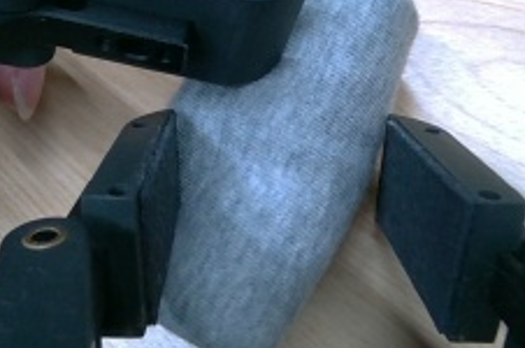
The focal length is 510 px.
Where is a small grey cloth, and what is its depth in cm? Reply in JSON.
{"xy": [277, 135], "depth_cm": 8.7}
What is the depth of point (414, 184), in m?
0.08
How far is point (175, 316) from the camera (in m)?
0.09
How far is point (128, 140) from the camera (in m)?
0.08
